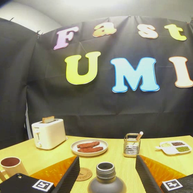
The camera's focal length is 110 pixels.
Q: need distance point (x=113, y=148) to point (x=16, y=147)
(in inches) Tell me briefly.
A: Approximately 25.2 inches.
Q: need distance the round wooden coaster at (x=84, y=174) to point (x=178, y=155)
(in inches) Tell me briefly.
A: Approximately 16.4 inches.
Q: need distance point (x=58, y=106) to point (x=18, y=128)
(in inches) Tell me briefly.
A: Approximately 21.9 inches.
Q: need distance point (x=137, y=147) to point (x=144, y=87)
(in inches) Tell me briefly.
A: Approximately 18.7 inches.
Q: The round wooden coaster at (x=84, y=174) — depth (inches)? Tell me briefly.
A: About 12.4 inches from the camera.
